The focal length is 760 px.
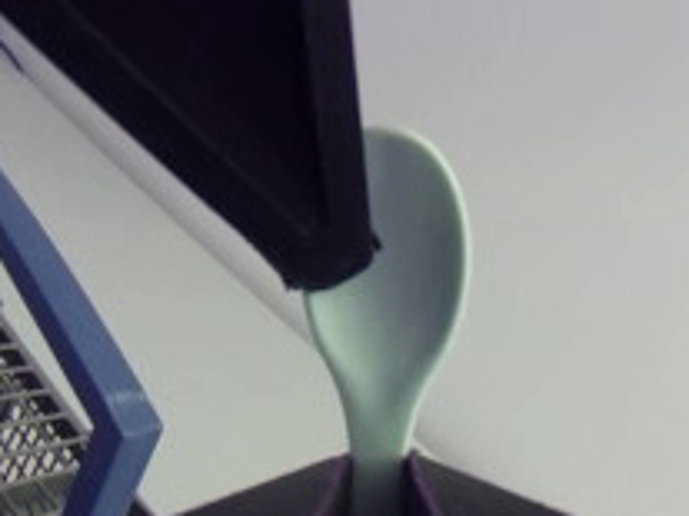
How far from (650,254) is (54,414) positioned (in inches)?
22.25

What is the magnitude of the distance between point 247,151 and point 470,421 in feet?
2.322

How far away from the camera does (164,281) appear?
2.384 ft

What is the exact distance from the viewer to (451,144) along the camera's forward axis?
747 millimetres

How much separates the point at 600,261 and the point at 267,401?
340 mm

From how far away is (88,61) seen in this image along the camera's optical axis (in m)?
0.076

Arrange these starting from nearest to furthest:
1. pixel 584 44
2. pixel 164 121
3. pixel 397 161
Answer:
pixel 164 121
pixel 397 161
pixel 584 44

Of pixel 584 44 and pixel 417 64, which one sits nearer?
pixel 584 44

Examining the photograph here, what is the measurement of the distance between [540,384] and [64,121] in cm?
65.1

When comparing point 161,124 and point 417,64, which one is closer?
point 161,124

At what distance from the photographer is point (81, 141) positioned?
2.923 feet

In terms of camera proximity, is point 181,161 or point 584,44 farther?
point 584,44

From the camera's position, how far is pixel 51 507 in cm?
25.5

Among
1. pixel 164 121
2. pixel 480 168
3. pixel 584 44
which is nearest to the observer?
pixel 164 121

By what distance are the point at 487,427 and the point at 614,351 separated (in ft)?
0.499

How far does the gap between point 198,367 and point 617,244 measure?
405 millimetres

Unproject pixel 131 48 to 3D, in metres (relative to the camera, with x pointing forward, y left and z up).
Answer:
(0.078, 0.023, 0.023)

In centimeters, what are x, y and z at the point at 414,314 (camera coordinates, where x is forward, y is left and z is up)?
(10.6, -1.0, -0.8)

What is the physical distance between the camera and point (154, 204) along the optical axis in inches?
34.00

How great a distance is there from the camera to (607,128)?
687 mm

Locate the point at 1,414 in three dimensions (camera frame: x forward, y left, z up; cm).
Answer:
(28.3, 14.1, -6.3)

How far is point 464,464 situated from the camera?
2.511 ft

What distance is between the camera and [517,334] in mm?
735
